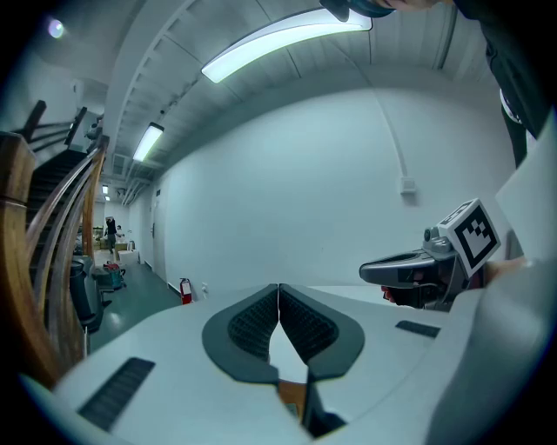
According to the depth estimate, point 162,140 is 1.71 m from the camera.
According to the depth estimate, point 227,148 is 1.27 m from the camera.
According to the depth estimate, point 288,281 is 0.87 m from the camera.
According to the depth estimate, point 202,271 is 1.34 m from the camera.
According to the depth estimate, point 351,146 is 0.74 m from the camera.
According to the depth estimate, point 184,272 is 1.54 m from the camera.
